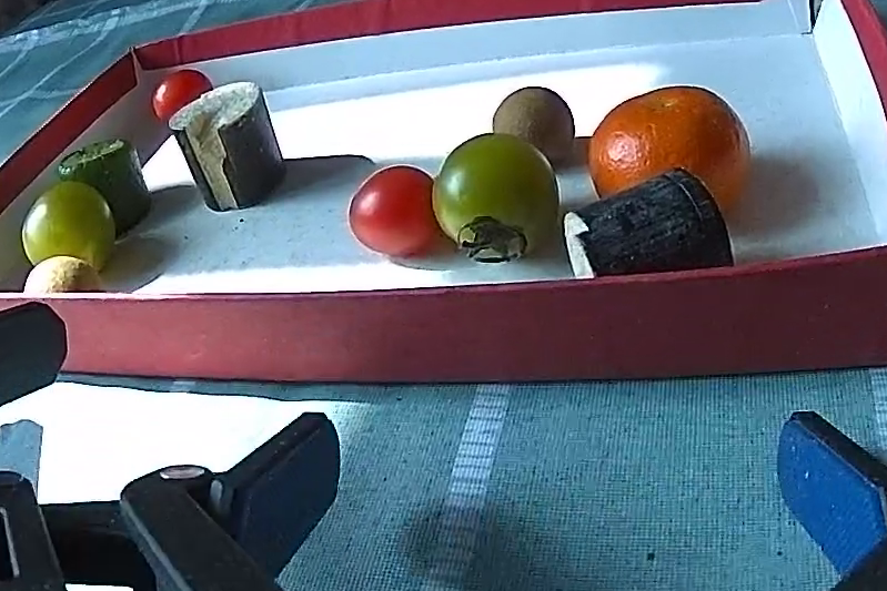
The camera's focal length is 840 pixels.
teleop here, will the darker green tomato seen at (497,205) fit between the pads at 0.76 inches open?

No.

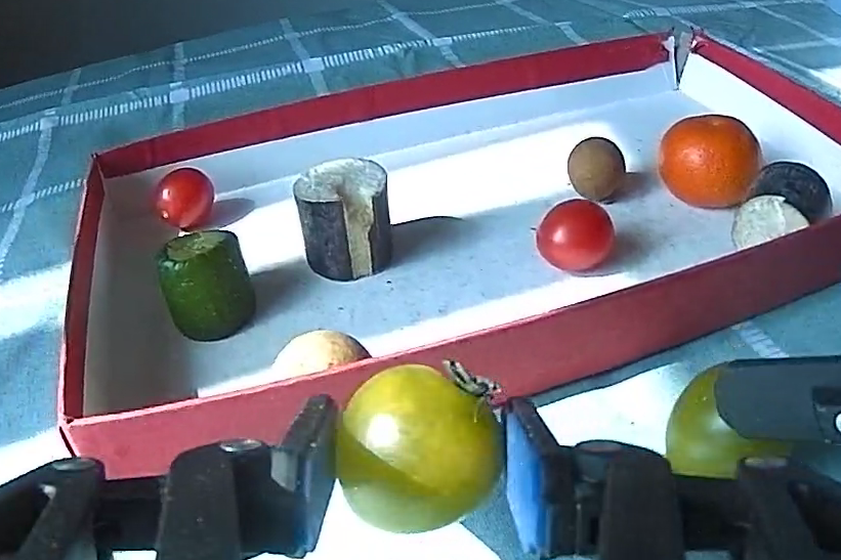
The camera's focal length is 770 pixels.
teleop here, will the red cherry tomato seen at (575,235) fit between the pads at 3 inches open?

Yes.

